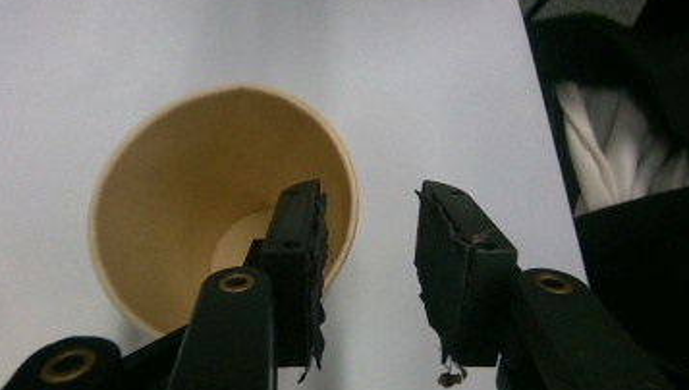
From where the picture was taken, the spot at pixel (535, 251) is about 19.0 cm away.
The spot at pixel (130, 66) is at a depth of 22.8 cm.
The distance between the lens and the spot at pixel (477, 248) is 7.6 cm.
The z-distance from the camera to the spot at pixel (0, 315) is 17.8 cm.
